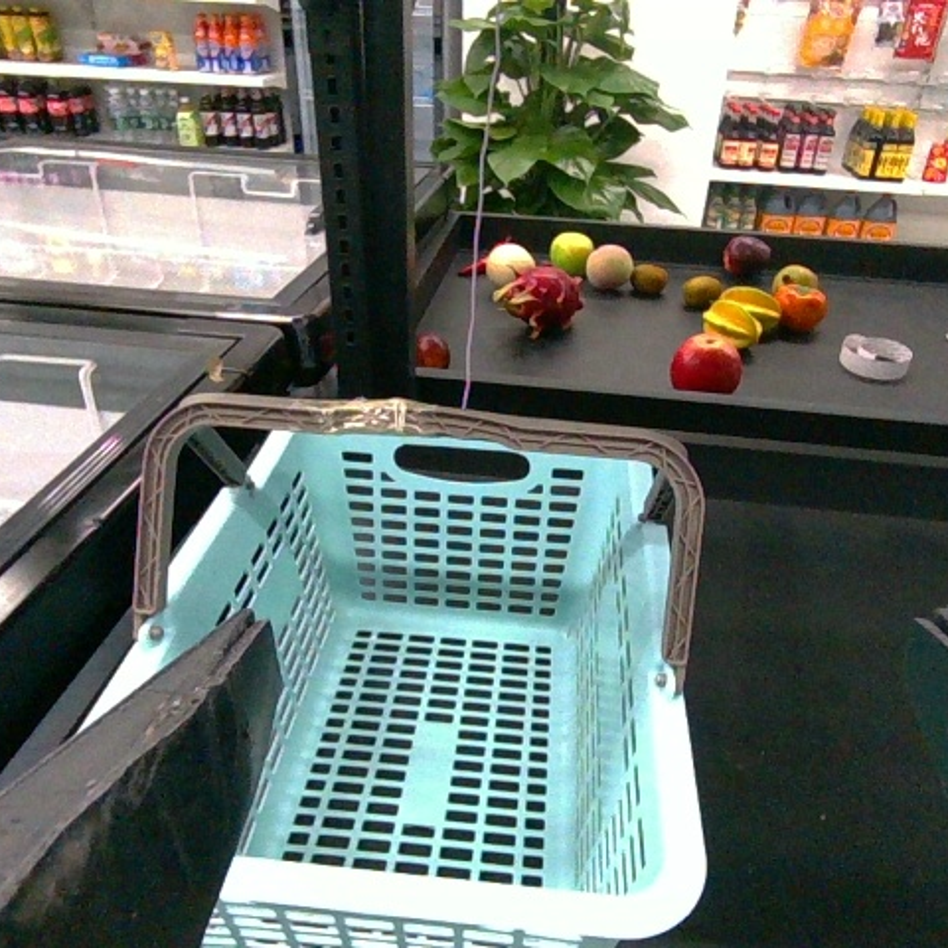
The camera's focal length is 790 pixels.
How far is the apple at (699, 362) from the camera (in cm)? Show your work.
True size: about 9.3 cm
Endpoints: (672, 362), (741, 362)
Size in the image = 741 - 672 = 69 px
Depth = focal length * true size / size in the image = 790 * 9.3 / 69 = 106.5 cm
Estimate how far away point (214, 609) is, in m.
0.464
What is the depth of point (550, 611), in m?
0.696
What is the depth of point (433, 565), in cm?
67.8
